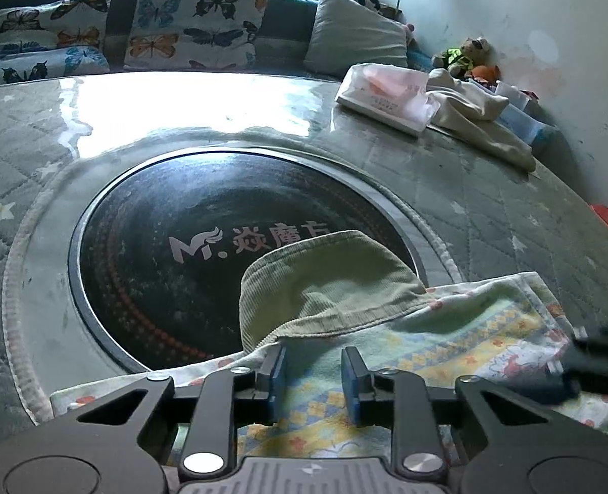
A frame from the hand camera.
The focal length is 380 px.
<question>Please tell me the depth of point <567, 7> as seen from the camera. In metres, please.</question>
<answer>Roughly 1.210 m from the viewpoint.</answer>
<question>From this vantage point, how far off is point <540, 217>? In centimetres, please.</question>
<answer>About 40.4 cm from the camera.</answer>
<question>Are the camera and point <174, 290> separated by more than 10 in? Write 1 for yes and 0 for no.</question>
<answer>0</answer>
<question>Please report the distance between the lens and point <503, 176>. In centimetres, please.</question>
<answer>Approximately 46.3 cm.</answer>
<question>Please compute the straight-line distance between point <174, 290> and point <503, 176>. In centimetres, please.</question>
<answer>Estimated: 45.5 cm.</answer>
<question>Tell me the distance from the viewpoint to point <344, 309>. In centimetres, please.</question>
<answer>It's 19.6 cm away.</answer>
